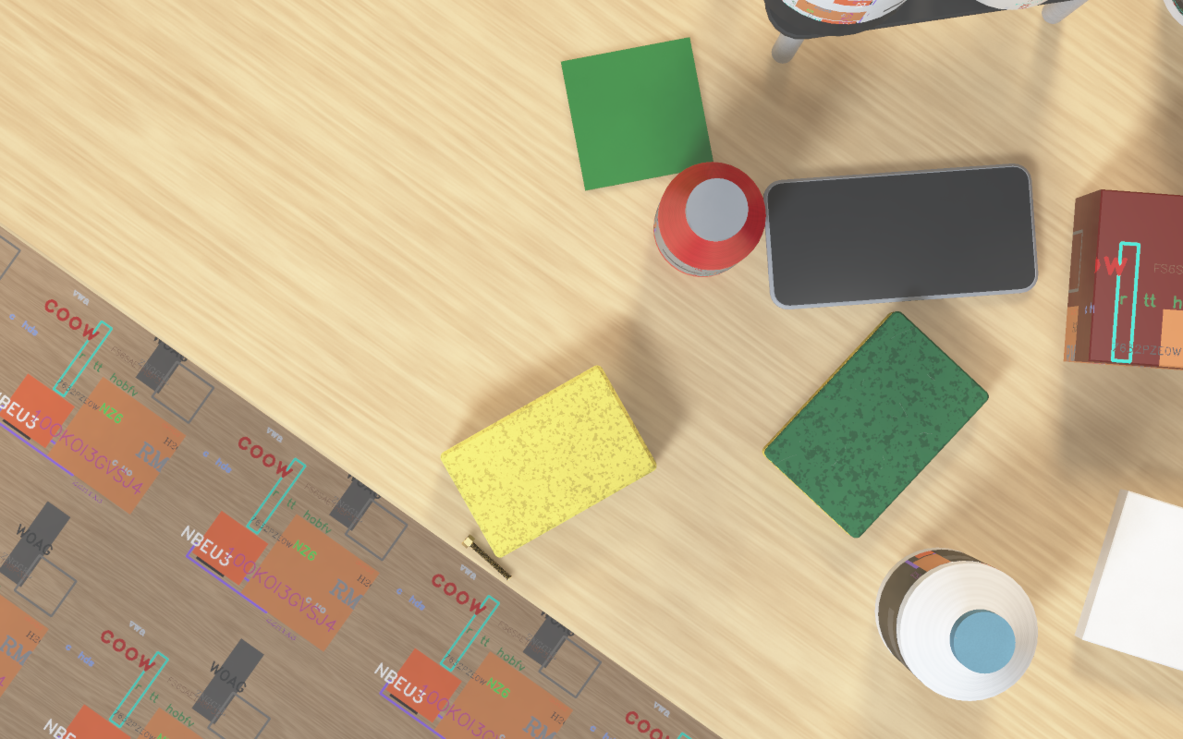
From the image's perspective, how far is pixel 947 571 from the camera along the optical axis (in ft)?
3.80

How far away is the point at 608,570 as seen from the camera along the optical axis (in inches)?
49.73

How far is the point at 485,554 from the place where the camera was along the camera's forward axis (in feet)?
4.13

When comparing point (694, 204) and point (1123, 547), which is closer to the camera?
point (694, 204)

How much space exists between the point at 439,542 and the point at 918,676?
882 mm

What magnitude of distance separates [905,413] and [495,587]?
808mm

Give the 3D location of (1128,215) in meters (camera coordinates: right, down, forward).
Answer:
(0.280, -0.080, 1.198)

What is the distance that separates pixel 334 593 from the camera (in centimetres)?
198.9

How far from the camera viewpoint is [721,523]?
4.144ft

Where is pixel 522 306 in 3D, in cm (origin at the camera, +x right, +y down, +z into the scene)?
(-3.8, -3.5, 126.3)

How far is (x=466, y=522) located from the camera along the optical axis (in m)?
1.26

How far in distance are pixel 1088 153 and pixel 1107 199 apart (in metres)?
0.07

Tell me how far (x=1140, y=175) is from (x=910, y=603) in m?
0.29

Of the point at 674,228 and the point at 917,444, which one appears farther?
the point at 917,444

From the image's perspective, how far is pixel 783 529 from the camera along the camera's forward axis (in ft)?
4.14

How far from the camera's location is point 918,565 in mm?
1208
